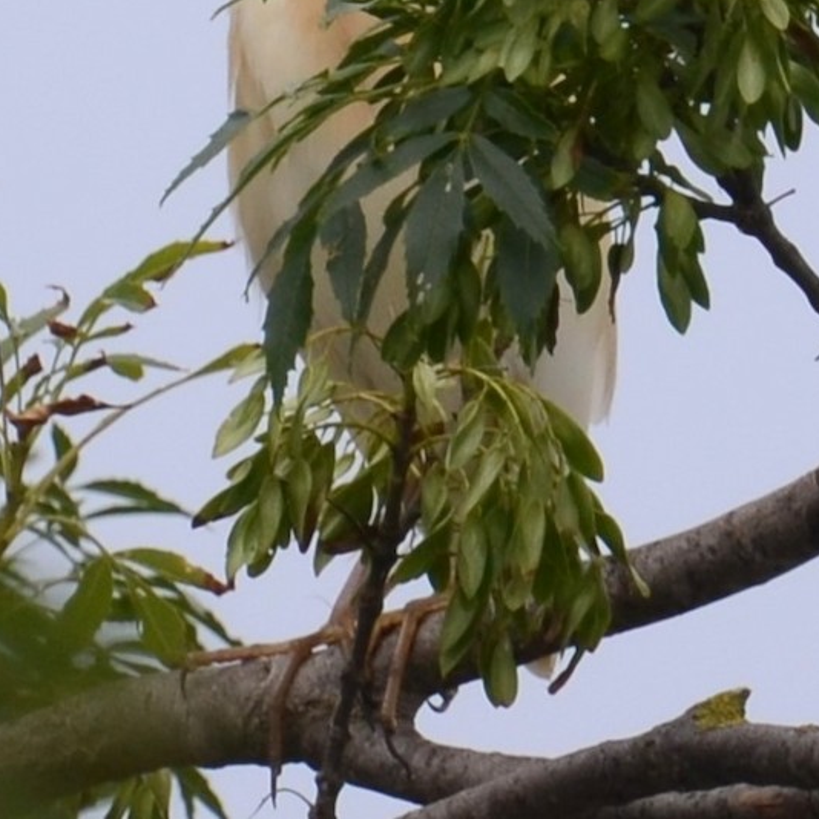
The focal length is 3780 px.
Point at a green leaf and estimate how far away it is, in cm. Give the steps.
Position in the image: (289, 307)
Edge pixels: (276, 402), (304, 218)
Apparent span = √((304 − 276)² + (402 − 218)²) = 186 px
Actual span ≈ 7.9 cm
Depth = focal length × actual span ÷ apparent span = 3780 × 7.9 ÷ 186 = 160.5 cm
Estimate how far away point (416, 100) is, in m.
1.58
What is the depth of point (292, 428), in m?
1.71
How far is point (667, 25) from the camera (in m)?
1.56
